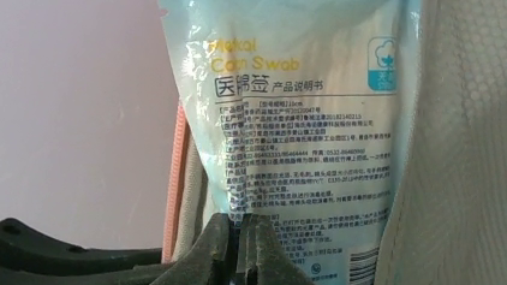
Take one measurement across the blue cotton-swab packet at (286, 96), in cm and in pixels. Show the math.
Actual size ~ 6.8 cm
Endpoints: (178, 89), (402, 105)
Apparent size = sqrt((402 - 178)**2 + (105 - 89)**2) = 225 px
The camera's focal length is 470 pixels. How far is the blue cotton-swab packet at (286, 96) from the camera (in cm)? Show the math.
Distance = focal length * actual size / apparent size = 470 * 6.8 / 225 = 14.2 cm
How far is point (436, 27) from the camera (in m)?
0.15
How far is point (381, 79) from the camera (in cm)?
14.0
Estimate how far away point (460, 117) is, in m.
0.16
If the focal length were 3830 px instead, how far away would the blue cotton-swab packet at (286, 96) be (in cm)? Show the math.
Distance = focal length * actual size / apparent size = 3830 * 6.8 / 225 = 115.8 cm
